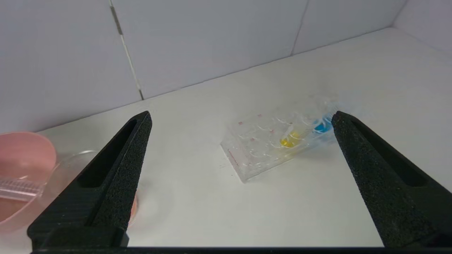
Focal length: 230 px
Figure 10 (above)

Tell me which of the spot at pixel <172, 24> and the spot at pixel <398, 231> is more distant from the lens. spot at pixel <172, 24>
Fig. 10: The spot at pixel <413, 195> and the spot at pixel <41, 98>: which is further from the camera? spot at pixel <41, 98>
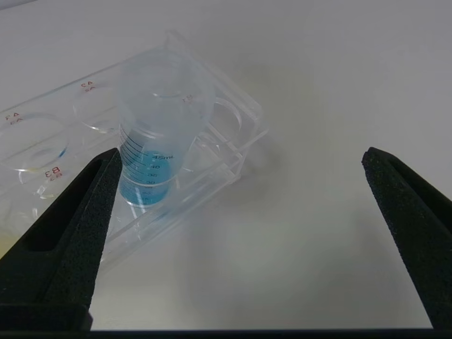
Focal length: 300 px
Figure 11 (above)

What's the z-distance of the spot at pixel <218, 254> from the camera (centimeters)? 19.8
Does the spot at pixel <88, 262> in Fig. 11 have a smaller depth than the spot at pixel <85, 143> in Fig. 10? yes
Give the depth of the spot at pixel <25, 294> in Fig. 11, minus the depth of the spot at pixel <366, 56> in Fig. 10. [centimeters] -56.4
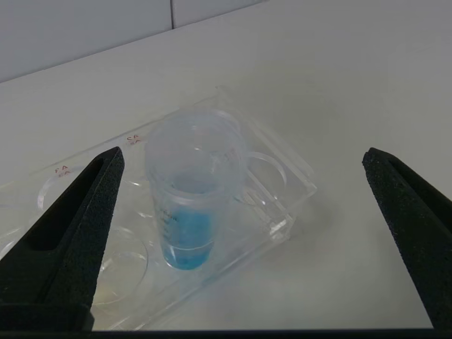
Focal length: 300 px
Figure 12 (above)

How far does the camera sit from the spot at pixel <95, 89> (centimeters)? 28.1
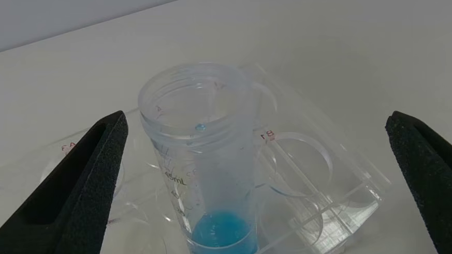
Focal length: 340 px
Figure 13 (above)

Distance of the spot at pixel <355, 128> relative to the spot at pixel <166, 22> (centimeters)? 19.2
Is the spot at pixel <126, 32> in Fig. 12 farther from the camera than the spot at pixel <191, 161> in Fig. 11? yes
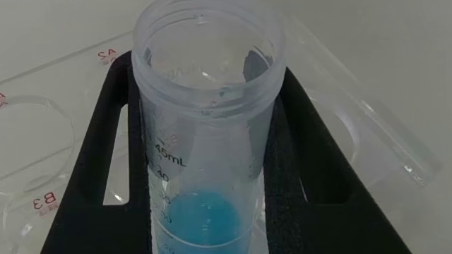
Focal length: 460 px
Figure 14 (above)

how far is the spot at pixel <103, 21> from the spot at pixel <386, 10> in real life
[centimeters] 17.2
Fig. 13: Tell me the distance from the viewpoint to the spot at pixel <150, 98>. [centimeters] 24.6
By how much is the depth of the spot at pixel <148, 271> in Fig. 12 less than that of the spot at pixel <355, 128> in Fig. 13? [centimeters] 5.1
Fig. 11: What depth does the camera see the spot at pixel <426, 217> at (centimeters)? 8.4
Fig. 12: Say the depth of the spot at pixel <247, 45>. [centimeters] 34.3
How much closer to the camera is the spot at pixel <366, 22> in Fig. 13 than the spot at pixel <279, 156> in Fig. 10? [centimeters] 7.4
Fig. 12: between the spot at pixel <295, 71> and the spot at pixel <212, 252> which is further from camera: spot at pixel <295, 71>
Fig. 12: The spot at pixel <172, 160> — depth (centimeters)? 24.1
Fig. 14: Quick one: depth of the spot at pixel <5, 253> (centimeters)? 17.5
